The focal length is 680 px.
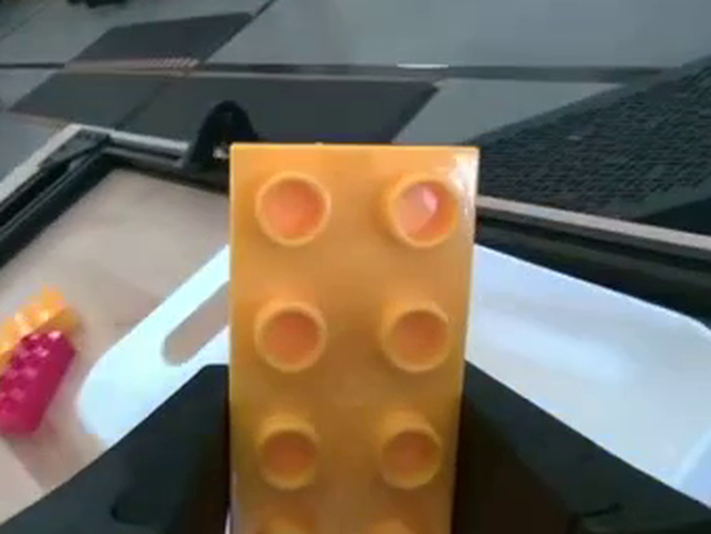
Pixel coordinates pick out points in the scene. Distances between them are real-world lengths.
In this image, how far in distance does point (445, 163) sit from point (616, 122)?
0.817 metres

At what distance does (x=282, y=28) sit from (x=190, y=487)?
3283 mm

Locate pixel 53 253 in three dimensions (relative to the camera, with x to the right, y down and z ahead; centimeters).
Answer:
(-25.0, -1.1, 52.7)

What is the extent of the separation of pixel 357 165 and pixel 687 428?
0.156 metres

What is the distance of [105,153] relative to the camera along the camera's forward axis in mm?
592

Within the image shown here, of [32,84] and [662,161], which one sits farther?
[32,84]

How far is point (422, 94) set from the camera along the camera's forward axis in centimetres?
223.1

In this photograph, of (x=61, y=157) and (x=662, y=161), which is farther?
(x=662, y=161)

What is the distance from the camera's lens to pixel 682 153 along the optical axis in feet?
2.483

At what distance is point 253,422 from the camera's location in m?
0.089

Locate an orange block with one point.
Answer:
(353, 359)

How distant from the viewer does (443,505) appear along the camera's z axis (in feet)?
0.307

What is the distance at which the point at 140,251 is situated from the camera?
18.89 inches

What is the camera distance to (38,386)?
0.384m

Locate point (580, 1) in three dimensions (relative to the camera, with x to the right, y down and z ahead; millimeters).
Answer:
(714, -859, 2307)

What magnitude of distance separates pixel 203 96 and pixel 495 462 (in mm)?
2985

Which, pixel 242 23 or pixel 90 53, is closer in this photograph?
pixel 242 23

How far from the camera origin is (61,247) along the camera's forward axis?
1.738 ft
